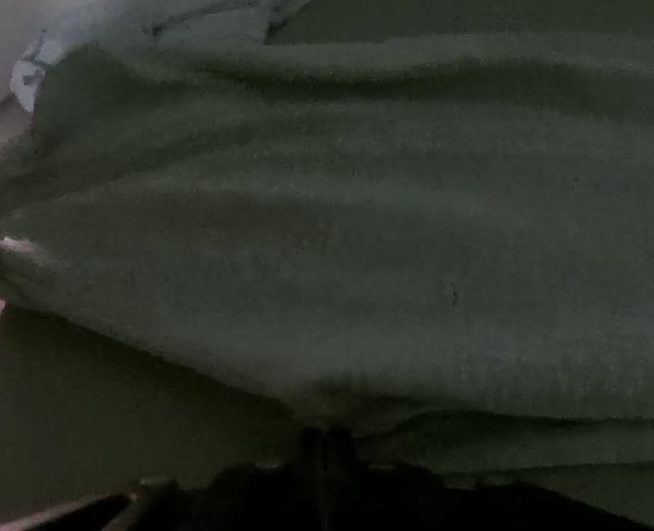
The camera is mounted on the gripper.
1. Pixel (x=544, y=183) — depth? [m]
approx. 0.196 m
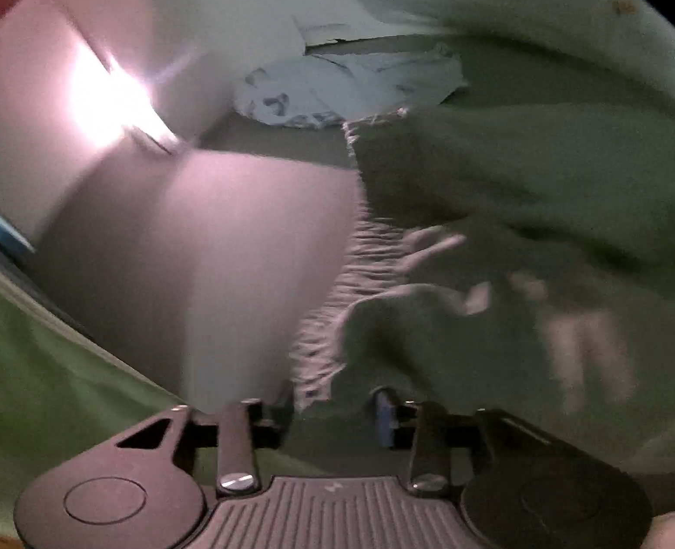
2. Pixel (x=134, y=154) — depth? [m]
approx. 0.499 m
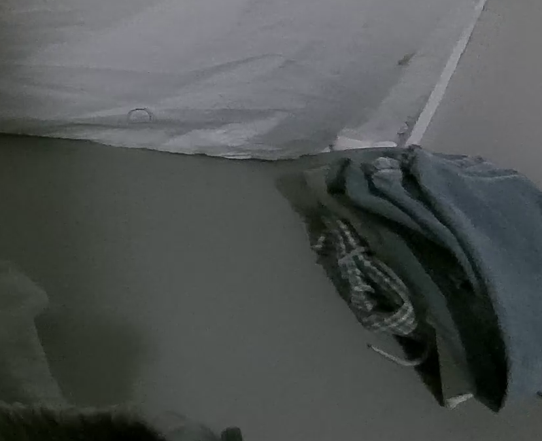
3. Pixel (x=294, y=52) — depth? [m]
approx. 0.581 m
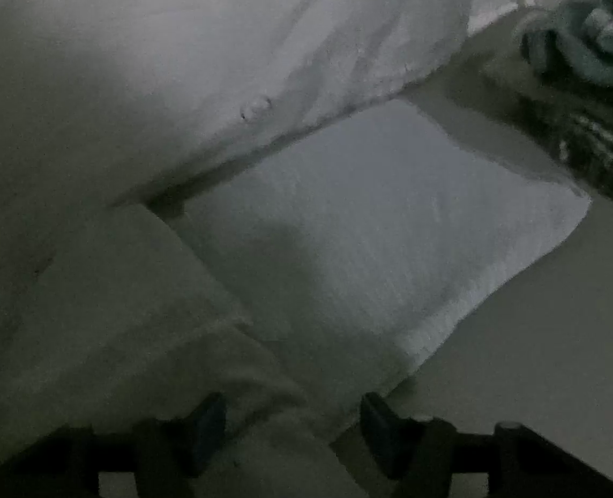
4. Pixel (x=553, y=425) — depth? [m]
approx. 0.147 m
